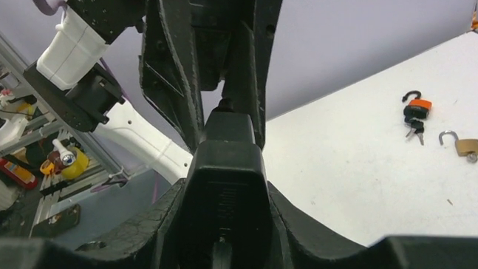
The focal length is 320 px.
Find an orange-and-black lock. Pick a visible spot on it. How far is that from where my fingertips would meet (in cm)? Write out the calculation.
Where the fingertips would meet: at (223, 186), depth ≈ 14.9 cm
Orange-and-black lock: at (417, 109), depth ≈ 67.4 cm
Forward = object depth - fingertip depth = 67.4 - 14.9 = 52.5 cm
Right of the fingertips ≈ 40.1 cm
Down from the fingertips ≈ -9.6 cm
Total distance = √(forward² + right² + down²) = √(52.5² + 40.1² + (-9.6)²) = 66.8 cm
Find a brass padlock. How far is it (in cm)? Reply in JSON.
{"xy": [468, 146], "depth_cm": 59.0}
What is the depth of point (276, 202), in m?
0.11
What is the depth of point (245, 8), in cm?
21.0
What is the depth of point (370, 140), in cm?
69.3
